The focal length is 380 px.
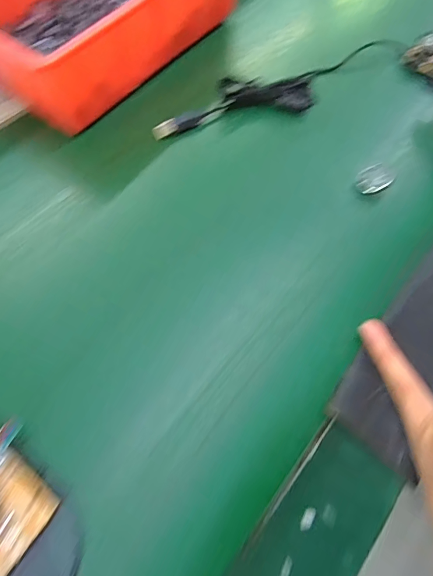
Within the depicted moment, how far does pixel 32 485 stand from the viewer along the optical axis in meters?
0.235

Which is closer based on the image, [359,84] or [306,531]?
[306,531]

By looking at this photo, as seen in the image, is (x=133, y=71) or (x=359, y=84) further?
(x=359, y=84)

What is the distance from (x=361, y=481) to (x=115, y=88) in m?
0.387

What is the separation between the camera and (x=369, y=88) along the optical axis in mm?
410

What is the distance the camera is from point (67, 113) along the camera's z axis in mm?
345

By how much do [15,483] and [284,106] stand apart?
14.93 inches

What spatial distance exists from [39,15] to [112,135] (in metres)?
0.203

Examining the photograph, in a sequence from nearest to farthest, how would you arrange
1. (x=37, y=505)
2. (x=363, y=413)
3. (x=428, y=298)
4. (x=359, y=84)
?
(x=37, y=505)
(x=363, y=413)
(x=428, y=298)
(x=359, y=84)

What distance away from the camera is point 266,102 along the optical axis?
0.372m

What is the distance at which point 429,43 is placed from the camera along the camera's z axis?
1.278ft

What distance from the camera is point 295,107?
1.223 feet

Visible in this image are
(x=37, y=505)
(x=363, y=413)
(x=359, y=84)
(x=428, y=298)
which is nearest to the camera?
(x=37, y=505)

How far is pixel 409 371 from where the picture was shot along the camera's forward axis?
258 millimetres

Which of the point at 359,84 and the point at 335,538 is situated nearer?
the point at 335,538

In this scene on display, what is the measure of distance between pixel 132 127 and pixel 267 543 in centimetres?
35.3

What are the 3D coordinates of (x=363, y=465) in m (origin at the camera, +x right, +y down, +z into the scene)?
(0.088, 0.104, 0.248)

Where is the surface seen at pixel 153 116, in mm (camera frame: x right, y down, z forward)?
(-68, -188, 389)

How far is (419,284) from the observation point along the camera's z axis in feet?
0.950

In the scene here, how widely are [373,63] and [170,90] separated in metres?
0.233

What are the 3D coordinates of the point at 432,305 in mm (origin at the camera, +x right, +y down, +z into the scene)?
(155, 10, 284)

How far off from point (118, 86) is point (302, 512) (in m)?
0.387

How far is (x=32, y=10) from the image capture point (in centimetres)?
40.6
